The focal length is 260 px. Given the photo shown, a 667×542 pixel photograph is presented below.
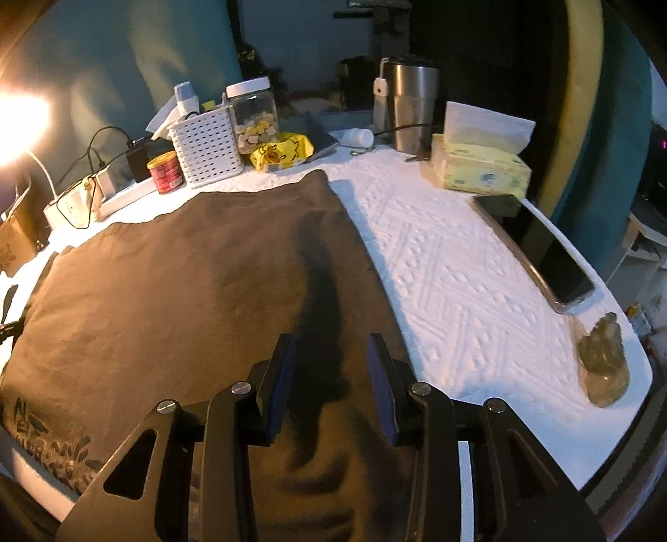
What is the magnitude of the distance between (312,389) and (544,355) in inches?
6.43

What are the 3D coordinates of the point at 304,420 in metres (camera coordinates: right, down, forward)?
(-0.014, 0.078, 0.119)

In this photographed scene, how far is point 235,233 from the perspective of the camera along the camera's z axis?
22.8cm

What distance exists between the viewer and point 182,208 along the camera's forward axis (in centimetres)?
28.3

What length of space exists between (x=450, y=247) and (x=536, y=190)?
0.526 metres

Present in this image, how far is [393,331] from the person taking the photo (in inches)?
6.25

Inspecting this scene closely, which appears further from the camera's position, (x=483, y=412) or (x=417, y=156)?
(x=417, y=156)

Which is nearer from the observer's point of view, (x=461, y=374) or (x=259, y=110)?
(x=461, y=374)

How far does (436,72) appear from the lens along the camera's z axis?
260mm

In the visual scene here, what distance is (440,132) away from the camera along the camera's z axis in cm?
32.0

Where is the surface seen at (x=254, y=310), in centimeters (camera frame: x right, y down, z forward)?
(-5.2, 2.7, 17.0)

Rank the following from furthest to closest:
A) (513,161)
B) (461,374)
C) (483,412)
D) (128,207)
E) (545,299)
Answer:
1. (128,207)
2. (513,161)
3. (545,299)
4. (461,374)
5. (483,412)

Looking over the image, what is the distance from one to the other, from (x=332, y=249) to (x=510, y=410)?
6.87 inches

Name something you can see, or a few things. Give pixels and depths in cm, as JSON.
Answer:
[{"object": "tissue box", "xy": [480, 171], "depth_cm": 24.9}, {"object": "phone", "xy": [550, 259], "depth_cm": 17.8}]

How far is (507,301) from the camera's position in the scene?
16.6 cm

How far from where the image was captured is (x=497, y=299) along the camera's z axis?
16.8 centimetres

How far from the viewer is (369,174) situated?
0.321 m

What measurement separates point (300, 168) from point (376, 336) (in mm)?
304
